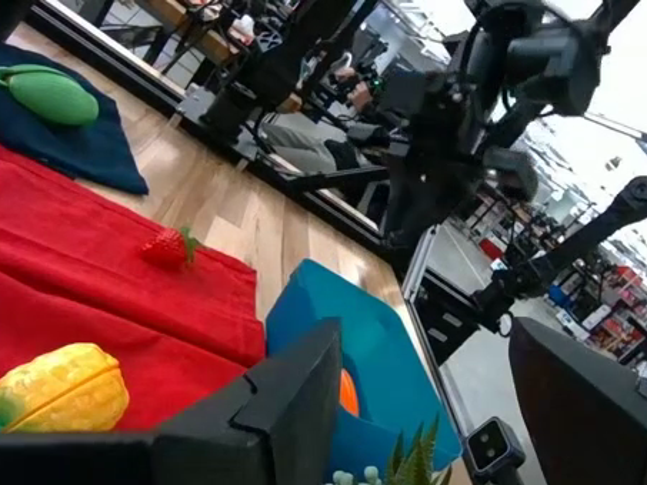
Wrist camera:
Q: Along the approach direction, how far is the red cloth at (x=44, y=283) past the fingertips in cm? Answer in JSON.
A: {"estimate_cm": 16.5}
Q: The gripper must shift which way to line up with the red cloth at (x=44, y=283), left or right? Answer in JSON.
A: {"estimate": "left"}
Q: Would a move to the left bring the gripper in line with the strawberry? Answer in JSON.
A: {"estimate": true}
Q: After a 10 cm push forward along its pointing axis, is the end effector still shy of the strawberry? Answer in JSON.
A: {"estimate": true}
